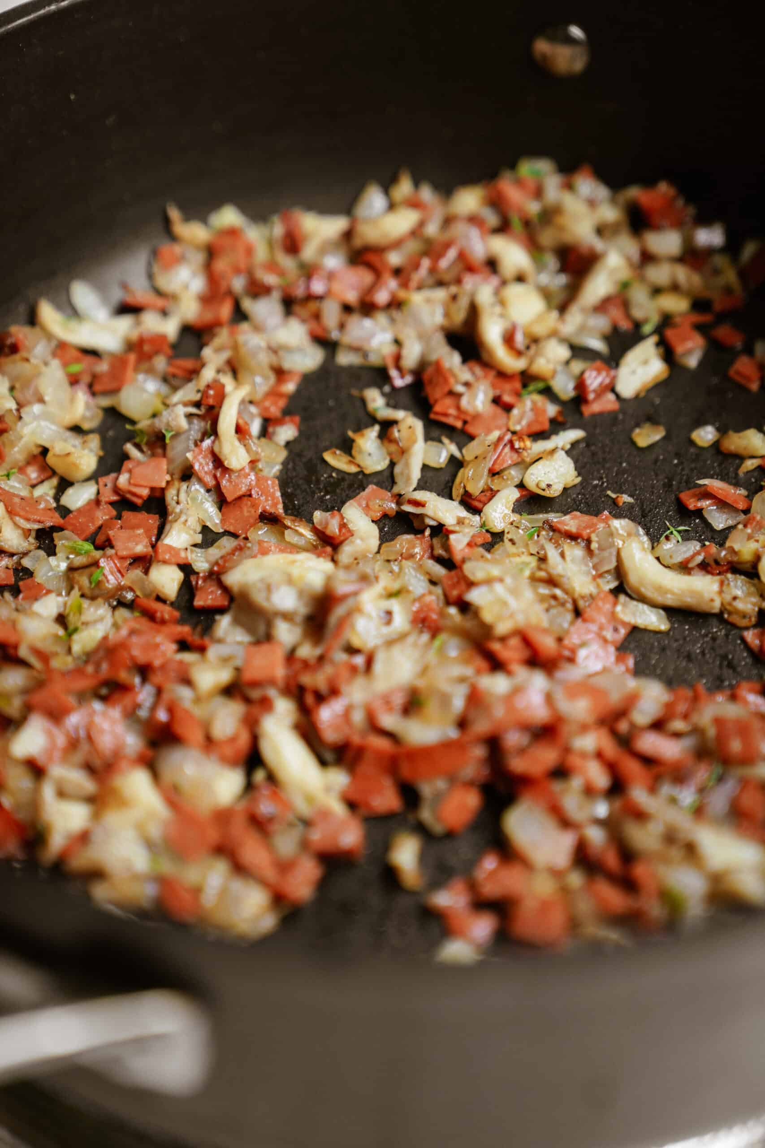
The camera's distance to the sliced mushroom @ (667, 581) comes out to 0.350 m.
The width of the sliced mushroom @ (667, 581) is 0.011 m.
